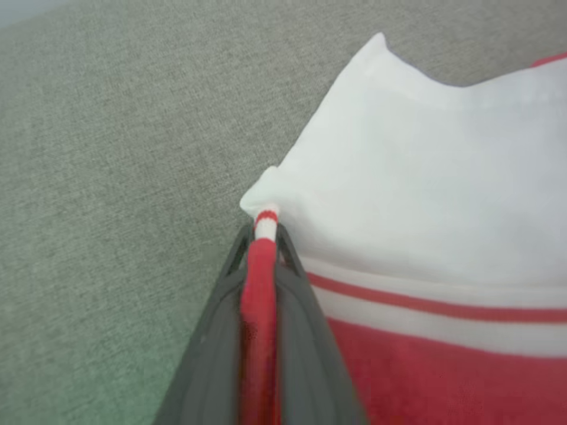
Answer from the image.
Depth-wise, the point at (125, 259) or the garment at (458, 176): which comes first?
point at (125, 259)

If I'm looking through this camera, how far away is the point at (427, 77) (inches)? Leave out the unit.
5.4

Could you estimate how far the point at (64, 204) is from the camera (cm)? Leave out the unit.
9.9

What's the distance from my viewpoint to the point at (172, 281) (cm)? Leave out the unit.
9.4

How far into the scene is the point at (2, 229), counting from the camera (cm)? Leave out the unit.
9.3

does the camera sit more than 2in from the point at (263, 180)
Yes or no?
yes

